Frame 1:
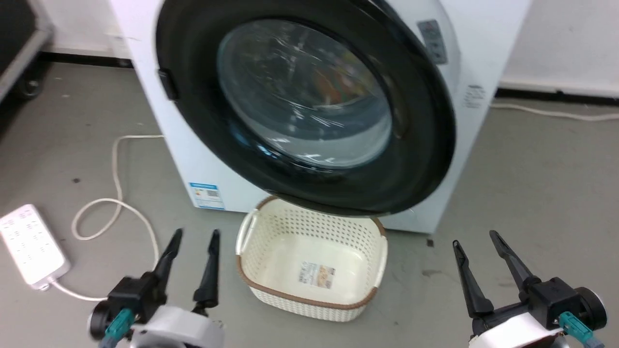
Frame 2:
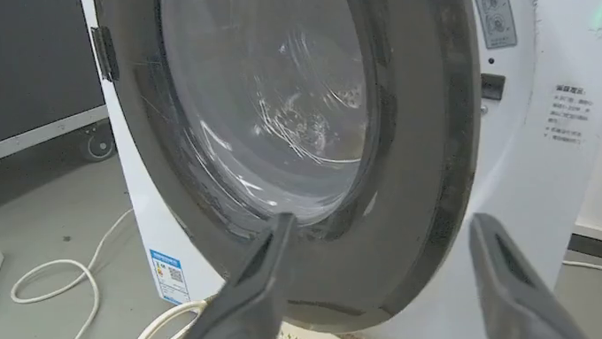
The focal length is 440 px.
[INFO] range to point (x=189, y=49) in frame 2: 533 millimeters
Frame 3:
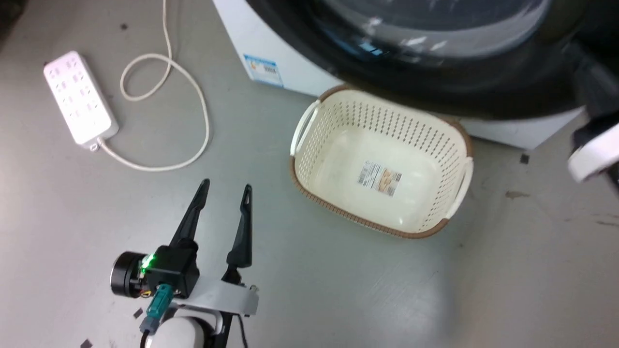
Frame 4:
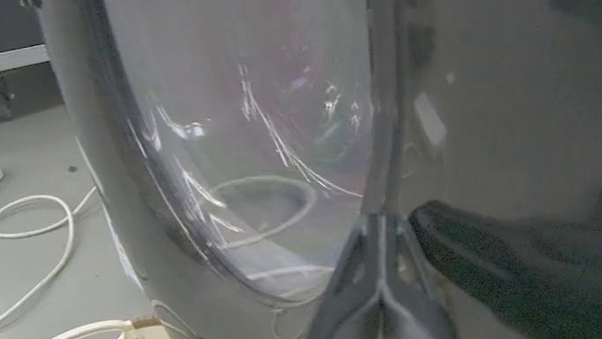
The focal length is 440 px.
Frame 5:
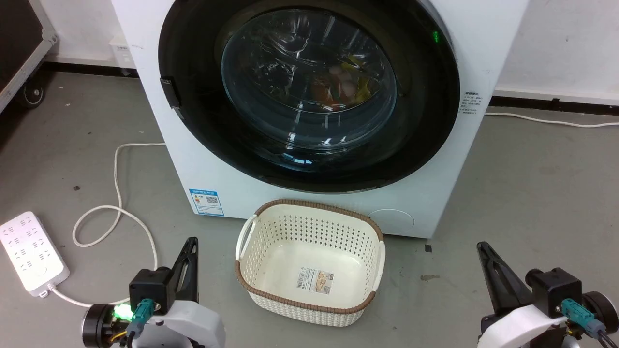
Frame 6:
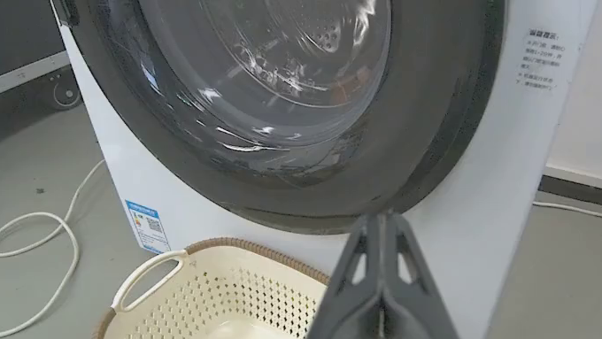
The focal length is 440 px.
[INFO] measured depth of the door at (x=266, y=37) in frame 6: 498 millimeters
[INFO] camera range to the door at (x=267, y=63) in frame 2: 505 millimeters
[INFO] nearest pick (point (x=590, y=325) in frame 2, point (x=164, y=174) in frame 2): point (x=164, y=174) in frame 2
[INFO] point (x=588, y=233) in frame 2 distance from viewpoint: 842 millimeters
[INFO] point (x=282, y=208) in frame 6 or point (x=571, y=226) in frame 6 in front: point (x=282, y=208) in frame 6
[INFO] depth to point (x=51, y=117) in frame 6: 1378 millimeters
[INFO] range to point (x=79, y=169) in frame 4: 975 millimeters
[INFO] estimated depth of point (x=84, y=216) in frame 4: 848 millimeters
